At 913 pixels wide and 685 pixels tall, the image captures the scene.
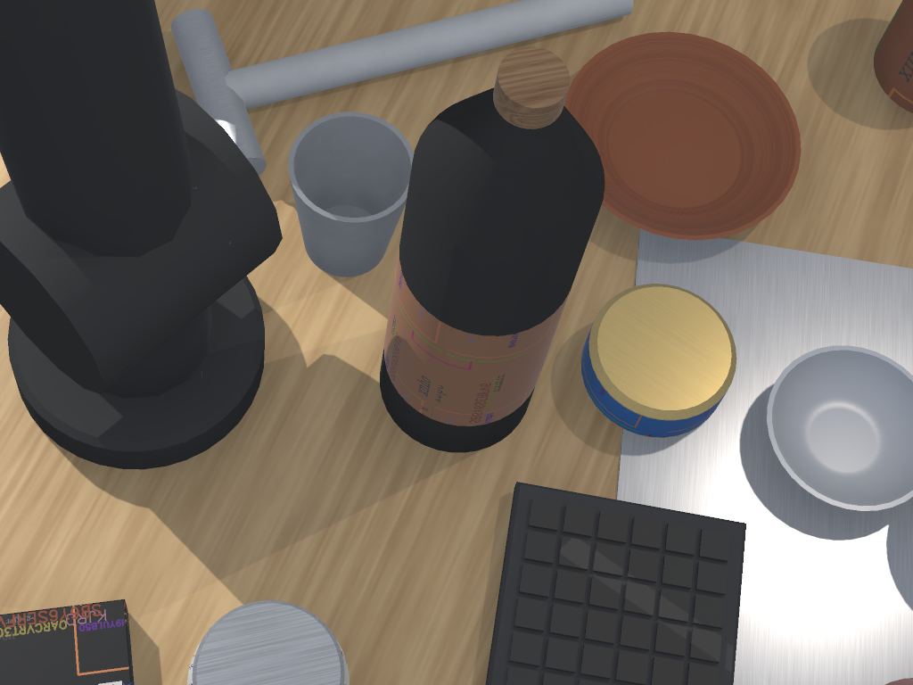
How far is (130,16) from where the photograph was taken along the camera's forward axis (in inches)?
26.37

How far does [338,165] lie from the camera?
0.977m

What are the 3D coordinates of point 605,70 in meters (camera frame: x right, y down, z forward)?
(0.093, -0.169, 1.051)

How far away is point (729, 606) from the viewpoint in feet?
3.006

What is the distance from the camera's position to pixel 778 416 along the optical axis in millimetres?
968

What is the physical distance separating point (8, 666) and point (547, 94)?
40.8 cm

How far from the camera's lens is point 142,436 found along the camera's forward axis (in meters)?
0.902

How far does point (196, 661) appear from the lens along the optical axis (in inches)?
31.07

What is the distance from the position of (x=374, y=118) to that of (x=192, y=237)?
0.183 m

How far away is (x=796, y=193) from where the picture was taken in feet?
3.449

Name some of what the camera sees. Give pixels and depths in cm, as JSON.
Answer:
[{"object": "bottle", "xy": [488, 255], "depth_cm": 74.4}, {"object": "cup", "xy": [349, 185], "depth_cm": 99.4}]

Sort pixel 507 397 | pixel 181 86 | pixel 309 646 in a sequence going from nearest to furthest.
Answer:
pixel 309 646, pixel 507 397, pixel 181 86

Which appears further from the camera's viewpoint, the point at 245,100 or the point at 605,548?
the point at 245,100

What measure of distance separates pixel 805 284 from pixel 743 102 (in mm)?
126

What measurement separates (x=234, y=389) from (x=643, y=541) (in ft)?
0.779

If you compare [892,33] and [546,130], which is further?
[892,33]

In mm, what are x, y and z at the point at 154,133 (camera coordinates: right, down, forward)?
(-130, -90, 729)

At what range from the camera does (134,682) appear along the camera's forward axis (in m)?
0.882
